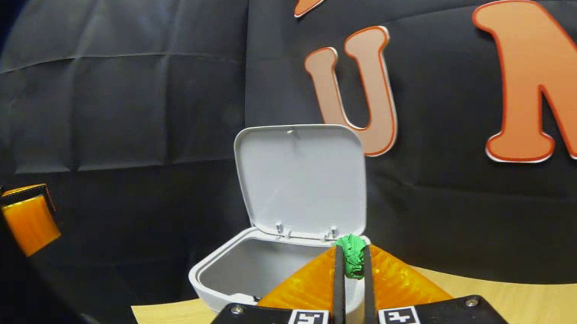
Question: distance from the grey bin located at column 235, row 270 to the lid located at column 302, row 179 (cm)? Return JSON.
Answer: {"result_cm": 19.5}

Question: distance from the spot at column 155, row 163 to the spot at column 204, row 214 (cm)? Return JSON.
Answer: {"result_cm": 27.3}

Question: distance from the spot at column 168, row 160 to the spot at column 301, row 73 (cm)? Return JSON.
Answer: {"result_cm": 55.3}

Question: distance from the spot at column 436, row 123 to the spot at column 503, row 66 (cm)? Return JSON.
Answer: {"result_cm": 18.0}

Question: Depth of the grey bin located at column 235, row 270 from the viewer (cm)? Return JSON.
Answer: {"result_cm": 33.6}

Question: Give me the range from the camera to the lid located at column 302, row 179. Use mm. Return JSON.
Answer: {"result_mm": 353}

